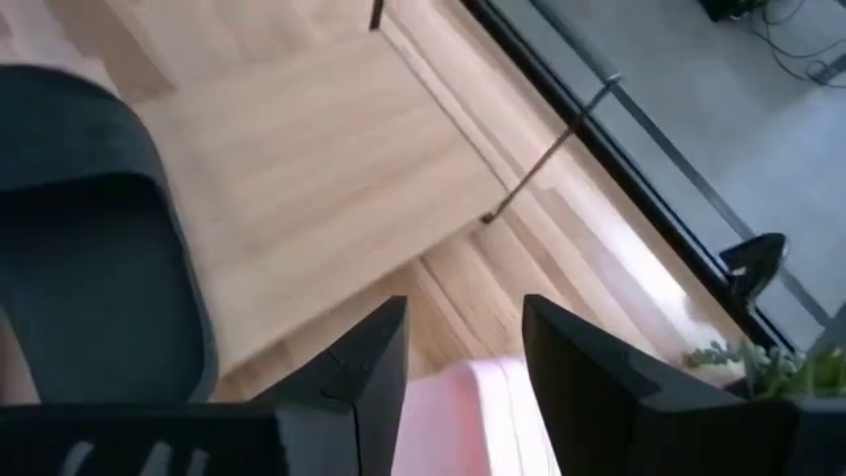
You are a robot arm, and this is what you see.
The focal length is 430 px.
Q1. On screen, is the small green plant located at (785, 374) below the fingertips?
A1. Yes

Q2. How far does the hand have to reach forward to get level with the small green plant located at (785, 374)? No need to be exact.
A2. 16 cm

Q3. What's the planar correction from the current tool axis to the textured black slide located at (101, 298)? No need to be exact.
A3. Left: 19 cm, then down: 6 cm

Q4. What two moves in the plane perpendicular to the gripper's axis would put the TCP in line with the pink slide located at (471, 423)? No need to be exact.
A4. Right: 2 cm, then down: 16 cm

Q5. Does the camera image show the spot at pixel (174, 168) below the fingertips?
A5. No

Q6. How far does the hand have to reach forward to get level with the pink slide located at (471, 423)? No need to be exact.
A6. 13 cm

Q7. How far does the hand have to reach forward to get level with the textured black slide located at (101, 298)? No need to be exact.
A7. 11 cm

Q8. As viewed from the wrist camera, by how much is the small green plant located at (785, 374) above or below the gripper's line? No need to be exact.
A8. Down: 15 cm

